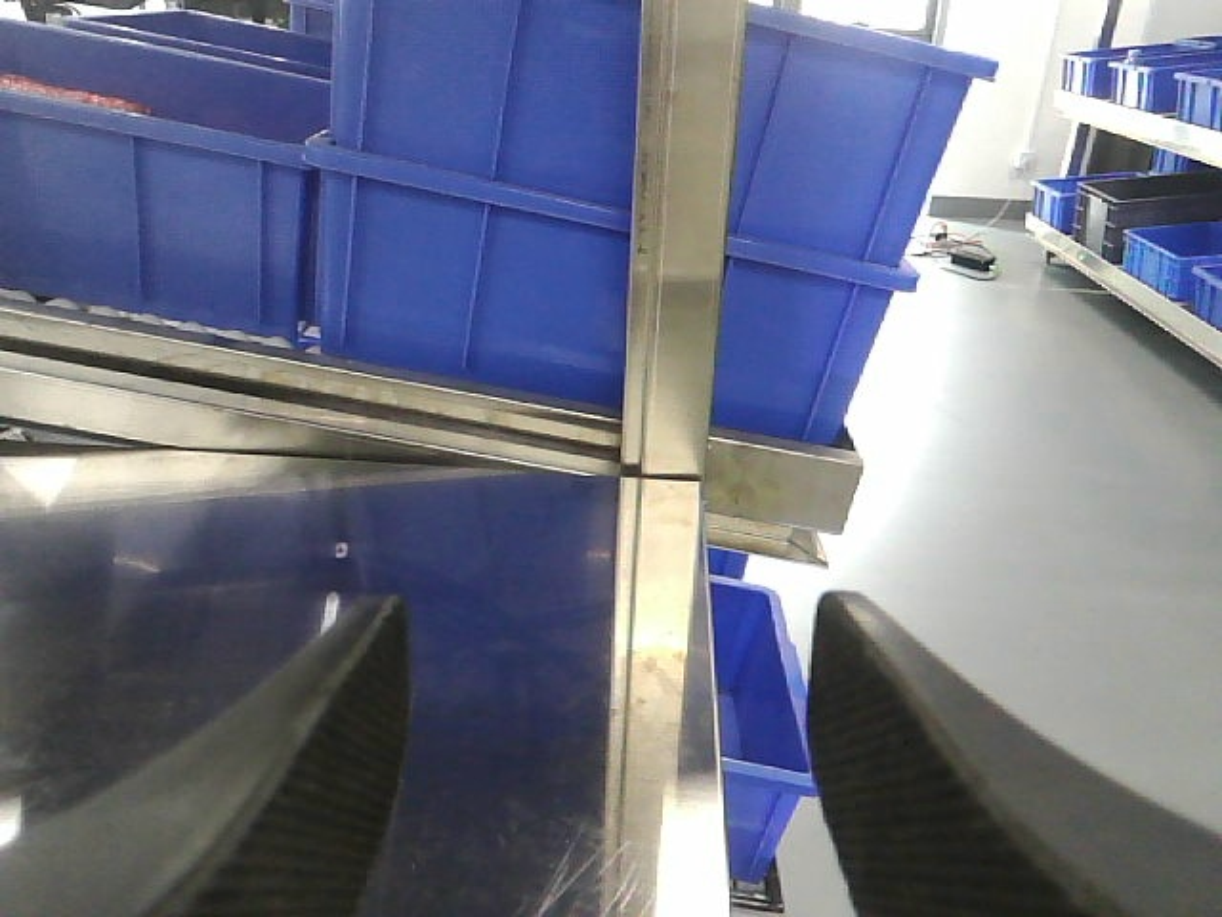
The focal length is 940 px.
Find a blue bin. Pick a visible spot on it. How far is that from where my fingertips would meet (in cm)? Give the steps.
Where the fingertips would meet: at (609, 663), depth ~ 12.0 cm
Blue bin: at (766, 778), depth ~ 102.4 cm
Forward = object depth - fingertip depth = 102.4 - 12.0 = 90.4 cm
Right of the fingertips ~ 17.0 cm
Down from the fingertips ~ 34.8 cm
Total distance = sqrt(forward**2 + right**2 + down**2) = sqrt(90.4**2 + 17.0**2 + 34.8**2) = 98.3 cm
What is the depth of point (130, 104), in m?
1.020
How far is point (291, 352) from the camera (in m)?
0.748
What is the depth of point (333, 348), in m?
0.781
